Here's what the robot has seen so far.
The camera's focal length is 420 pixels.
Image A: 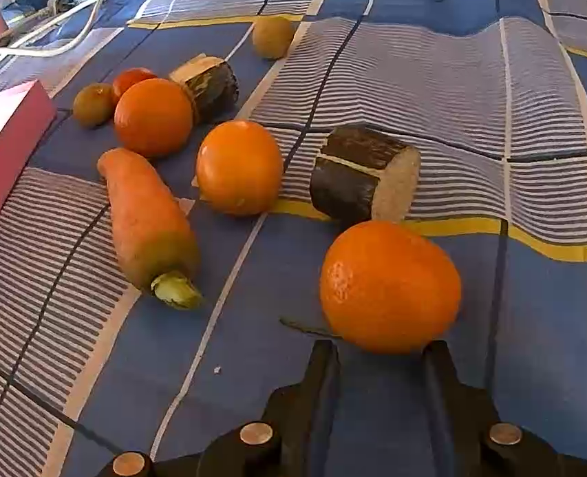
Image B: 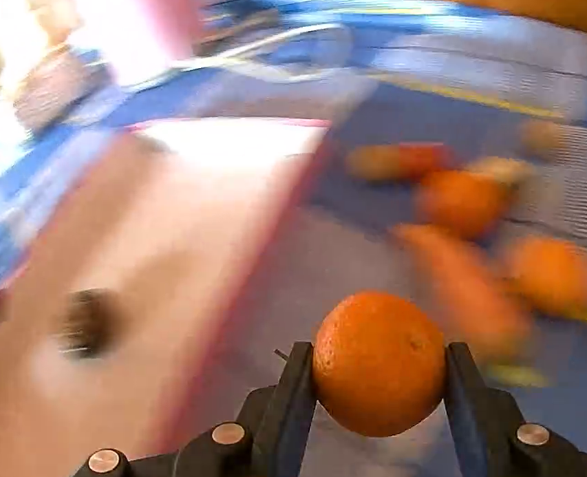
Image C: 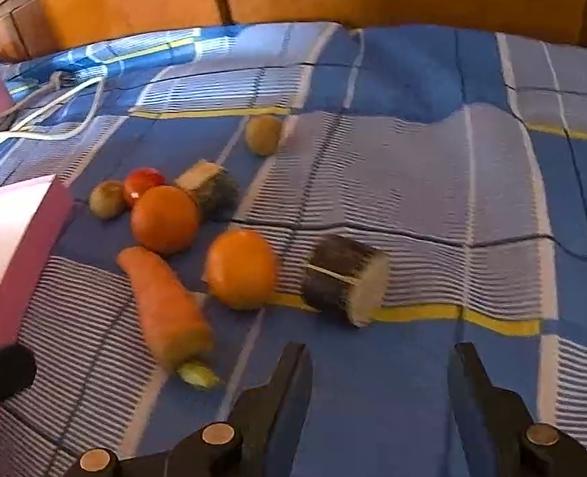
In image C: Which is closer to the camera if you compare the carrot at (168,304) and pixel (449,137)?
carrot at (168,304)
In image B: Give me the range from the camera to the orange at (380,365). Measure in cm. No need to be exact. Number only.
10
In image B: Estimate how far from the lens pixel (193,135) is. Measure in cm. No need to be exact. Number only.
34
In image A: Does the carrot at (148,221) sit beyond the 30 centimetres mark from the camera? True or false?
false
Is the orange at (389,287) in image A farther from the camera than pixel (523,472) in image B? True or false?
true
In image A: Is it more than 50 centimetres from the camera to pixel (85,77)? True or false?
false
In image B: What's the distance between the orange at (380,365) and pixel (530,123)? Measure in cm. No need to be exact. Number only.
25
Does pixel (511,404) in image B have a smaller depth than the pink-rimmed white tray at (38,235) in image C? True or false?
true
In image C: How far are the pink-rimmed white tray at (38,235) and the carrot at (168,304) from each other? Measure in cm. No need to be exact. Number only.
14
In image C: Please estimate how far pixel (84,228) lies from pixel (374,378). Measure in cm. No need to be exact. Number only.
22
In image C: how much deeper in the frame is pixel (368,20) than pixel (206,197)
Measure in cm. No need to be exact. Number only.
15
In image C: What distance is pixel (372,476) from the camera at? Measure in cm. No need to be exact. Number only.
14
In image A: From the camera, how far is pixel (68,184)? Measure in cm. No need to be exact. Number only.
21
